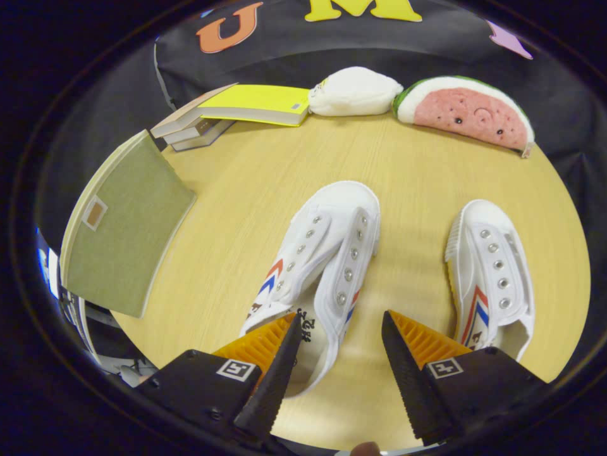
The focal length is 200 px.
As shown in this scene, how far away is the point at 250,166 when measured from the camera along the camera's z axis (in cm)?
35.0

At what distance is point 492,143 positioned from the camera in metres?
0.234

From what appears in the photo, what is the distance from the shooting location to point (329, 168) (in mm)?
291

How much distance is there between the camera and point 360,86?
287 millimetres

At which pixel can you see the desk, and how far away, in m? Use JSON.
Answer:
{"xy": [412, 190], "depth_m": 0.228}

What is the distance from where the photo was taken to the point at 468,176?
0.703 ft

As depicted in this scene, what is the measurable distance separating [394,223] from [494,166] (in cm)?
24.1

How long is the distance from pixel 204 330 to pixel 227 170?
0.316 metres

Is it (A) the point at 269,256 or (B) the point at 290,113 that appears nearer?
(A) the point at 269,256

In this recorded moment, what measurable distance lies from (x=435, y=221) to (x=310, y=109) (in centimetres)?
37.2

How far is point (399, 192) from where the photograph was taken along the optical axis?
0.232 m

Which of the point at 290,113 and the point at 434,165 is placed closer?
the point at 434,165

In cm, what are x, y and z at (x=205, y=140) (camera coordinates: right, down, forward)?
(-25.8, -24.7, 42.3)

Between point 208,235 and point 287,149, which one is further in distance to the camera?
point 287,149

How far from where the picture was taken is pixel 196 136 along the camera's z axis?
0.400 m

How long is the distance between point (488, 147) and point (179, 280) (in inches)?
23.67

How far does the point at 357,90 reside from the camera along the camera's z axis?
29.3cm

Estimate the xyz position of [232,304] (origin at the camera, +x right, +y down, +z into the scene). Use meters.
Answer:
(-0.085, 0.098, 0.207)
